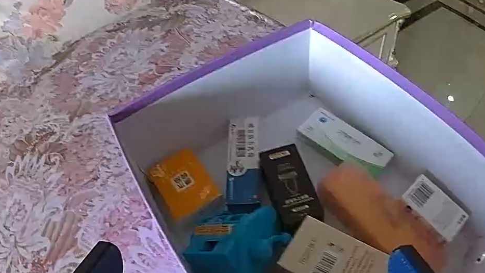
With the orange box located at (179, 178) as the fixed target, is the large white box located at (304, 67) moved down or up in the image?
(A) up
(B) down
Answer:
(B)
Taking the large white box located at (304, 67) as the fixed target, in which direction, right or left, must the blue toy travel within the frame?
(A) right
(B) left
Answer:
(A)
Locate the orange box located at (179, 178) first; is the large white box located at (304, 67) on its left or right side in the image?
(A) right
(B) left
Answer:
(A)
Do you think the orange box located at (179, 178) is narrow enough for the gripper fingers if they open to 0.9 inches?
(A) Yes
(B) No
Answer:
(B)
